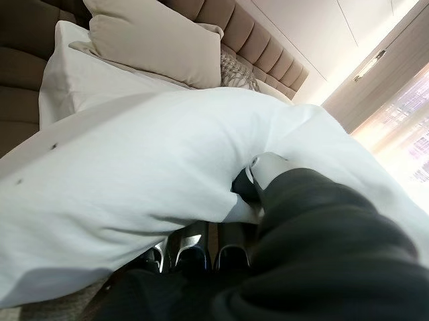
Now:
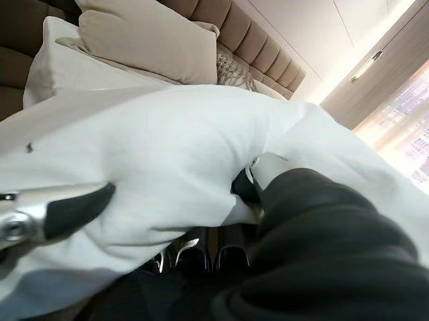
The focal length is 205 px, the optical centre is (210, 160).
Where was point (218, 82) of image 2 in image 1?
[221, 83]
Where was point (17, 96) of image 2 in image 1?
[33, 98]
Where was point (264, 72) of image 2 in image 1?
[267, 72]
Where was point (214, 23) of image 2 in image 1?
[218, 25]
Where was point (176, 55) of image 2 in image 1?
[182, 57]
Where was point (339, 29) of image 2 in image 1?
[343, 28]
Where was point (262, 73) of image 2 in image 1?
[265, 73]
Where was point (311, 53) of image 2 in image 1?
[314, 52]
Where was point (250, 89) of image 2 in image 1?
[253, 89]
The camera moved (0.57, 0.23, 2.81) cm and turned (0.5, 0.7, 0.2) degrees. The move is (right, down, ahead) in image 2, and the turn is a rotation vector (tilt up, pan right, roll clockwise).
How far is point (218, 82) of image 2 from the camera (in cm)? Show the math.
Same point in image 1: (221, 83)
Lens distortion: small
Corrected for the turn = (221, 83) rotated by (-0.5, -0.7, -0.2) degrees = (218, 85)
Shift in y = 85 - 82 = 3 px, too small to triangulate
Depth by eye ≈ 94.7 cm
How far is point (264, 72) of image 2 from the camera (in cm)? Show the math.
Same point in image 1: (267, 72)
Lens distortion: small
Corrected for the turn = (267, 72) rotated by (-0.5, -0.7, -0.2) degrees = (264, 74)
Shift in y = 74 - 72 = 2 px, too small to triangulate
Depth by eye ≈ 144.6 cm
